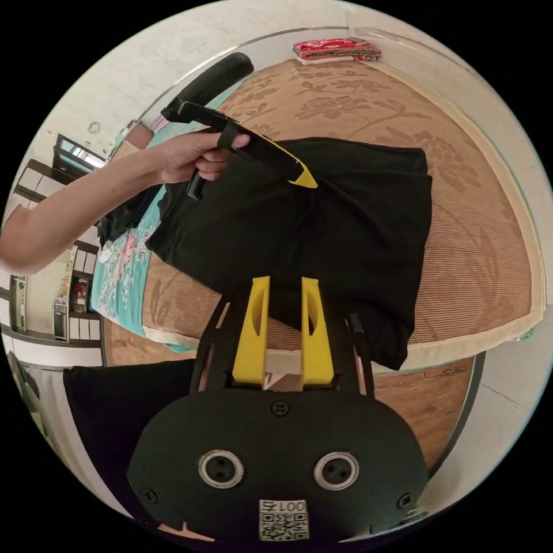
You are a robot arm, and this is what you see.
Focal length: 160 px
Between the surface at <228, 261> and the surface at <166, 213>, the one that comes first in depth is the surface at <228, 261>.
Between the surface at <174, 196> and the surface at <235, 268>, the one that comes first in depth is the surface at <235, 268>.
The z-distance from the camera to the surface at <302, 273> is 189 mm.
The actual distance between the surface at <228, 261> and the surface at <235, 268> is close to 18 mm.
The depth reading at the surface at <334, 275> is 174 mm.
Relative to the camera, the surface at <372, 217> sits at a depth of 168 mm.
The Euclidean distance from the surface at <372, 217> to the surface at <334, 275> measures 89 mm.
